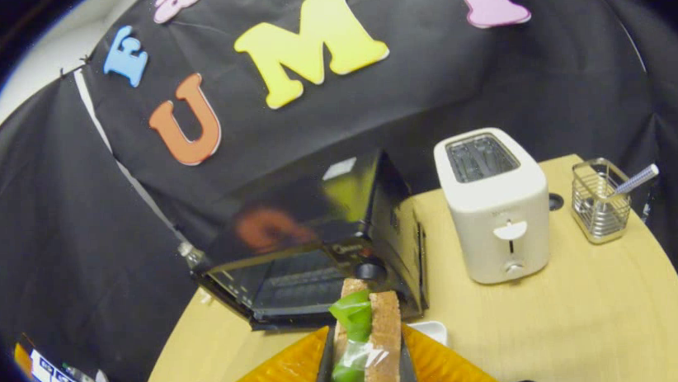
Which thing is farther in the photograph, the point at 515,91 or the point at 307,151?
the point at 307,151

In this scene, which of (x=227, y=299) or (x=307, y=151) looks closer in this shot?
(x=227, y=299)

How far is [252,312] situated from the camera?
1.377 feet

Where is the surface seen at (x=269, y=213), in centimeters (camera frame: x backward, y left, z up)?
(-42.5, 11.5, -4.0)

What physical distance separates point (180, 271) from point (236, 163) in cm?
65.8

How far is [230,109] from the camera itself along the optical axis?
2.442ft

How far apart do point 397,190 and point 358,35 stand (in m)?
0.463

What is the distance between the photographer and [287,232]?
329 millimetres

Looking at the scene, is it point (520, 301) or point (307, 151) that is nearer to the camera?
point (520, 301)

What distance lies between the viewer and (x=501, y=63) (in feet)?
1.489

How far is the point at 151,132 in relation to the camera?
85.2 centimetres

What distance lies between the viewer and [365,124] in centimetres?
66.0

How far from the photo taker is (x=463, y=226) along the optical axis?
293mm

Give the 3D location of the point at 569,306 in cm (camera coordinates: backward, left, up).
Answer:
(-20.8, -29.8, -15.4)

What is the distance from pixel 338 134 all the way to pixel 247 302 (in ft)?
1.677

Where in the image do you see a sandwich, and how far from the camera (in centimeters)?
[367,368], 9.2 centimeters

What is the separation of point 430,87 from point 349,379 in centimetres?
63.3

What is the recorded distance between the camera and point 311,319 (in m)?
0.372
